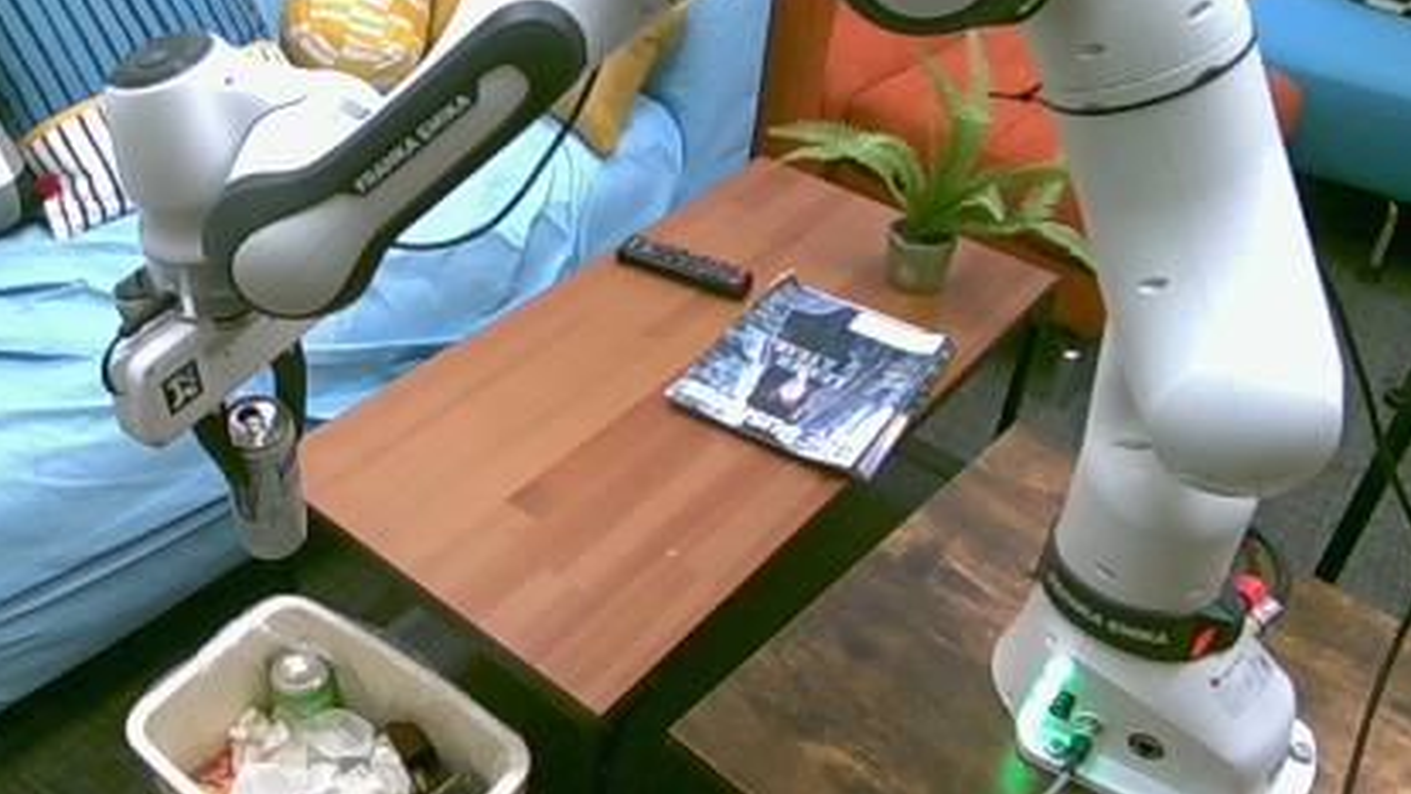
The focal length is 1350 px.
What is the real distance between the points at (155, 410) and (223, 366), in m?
0.062
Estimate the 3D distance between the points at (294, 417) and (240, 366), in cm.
9.7
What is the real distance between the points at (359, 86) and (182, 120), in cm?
11.4
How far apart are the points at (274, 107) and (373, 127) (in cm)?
12.3
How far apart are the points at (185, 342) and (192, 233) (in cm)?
8.3
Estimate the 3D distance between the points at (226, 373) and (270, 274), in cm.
20.3
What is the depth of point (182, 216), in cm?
85.3
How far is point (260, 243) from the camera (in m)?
0.759
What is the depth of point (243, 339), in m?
0.951
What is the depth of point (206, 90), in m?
0.813
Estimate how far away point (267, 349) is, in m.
0.975
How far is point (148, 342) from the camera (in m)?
0.888
